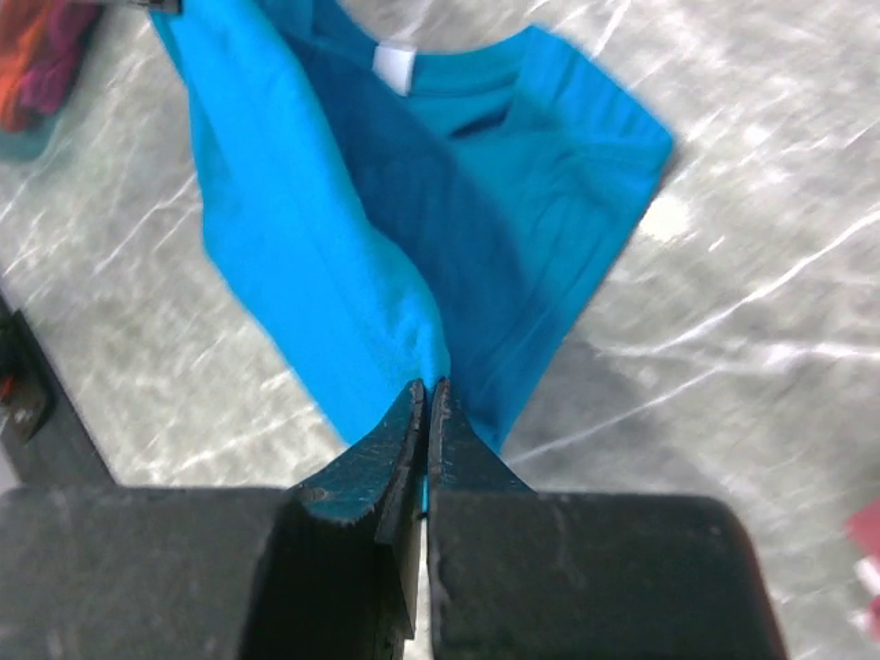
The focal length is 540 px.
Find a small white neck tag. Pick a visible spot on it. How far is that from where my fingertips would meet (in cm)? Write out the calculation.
Where the fingertips would meet: pixel (431, 394), depth: about 14.9 cm
Small white neck tag: pixel (392, 61), depth: about 30.7 cm
Ahead = object depth - fingertip depth = 30.7 - 14.9 = 15.8 cm
Right of the fingertips: about -2.8 cm
Down from the fingertips: about -17.0 cm
Distance = sqrt(ahead^2 + right^2 + down^2) = sqrt(15.8^2 + (-2.8)^2 + (-17.0)^2) = 23.4 cm
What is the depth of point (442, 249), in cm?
29.5
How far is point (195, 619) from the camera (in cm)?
2.9
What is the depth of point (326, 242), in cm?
21.5
